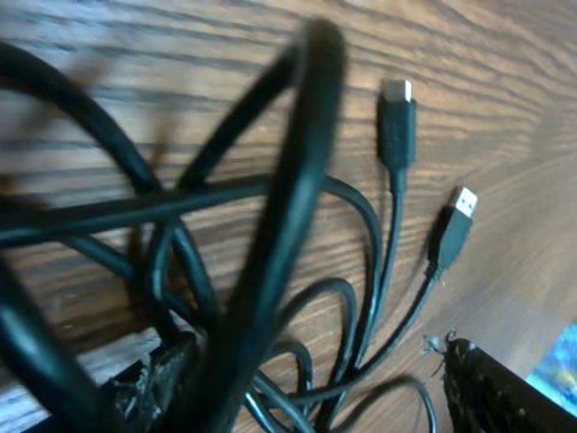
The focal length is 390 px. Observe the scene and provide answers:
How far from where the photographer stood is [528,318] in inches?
16.20

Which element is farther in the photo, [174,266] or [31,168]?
[174,266]

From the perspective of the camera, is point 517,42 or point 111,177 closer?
point 111,177

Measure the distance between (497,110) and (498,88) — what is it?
0.038ft

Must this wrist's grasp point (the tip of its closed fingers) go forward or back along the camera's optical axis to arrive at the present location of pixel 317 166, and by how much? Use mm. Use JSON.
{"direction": "back", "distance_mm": 52}

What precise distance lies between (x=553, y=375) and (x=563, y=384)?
0.073 feet

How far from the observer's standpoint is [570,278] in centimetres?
51.4

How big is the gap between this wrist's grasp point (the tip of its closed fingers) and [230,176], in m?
0.052

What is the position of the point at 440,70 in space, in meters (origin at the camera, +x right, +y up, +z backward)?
(0.060, 0.058, -0.149)

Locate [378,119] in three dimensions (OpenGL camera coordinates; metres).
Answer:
(0.032, 0.034, -0.135)

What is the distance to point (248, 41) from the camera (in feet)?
0.314

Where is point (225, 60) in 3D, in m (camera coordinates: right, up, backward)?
(-0.015, 0.037, -0.094)

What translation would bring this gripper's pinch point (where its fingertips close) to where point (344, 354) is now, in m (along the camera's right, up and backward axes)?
(0.016, -0.027, -0.076)

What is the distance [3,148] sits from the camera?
2.91 inches

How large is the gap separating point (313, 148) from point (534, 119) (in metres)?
0.247

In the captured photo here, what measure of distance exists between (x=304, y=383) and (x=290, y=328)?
30 mm

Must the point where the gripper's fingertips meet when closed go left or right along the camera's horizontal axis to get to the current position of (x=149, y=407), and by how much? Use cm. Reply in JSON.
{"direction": "left", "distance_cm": 3.4}

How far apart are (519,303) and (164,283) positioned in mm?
379

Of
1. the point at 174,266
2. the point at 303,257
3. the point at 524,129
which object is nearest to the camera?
the point at 174,266

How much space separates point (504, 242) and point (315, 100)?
27.5 cm

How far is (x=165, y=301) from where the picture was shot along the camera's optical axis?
0.320ft

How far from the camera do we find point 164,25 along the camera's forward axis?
0.083 m

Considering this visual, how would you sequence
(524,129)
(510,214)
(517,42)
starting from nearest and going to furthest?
(517,42) < (524,129) < (510,214)

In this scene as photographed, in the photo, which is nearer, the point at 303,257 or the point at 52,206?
the point at 52,206

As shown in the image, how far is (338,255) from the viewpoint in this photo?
0.482 ft

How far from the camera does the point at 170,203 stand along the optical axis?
0.076 m

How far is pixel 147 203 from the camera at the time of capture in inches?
2.89
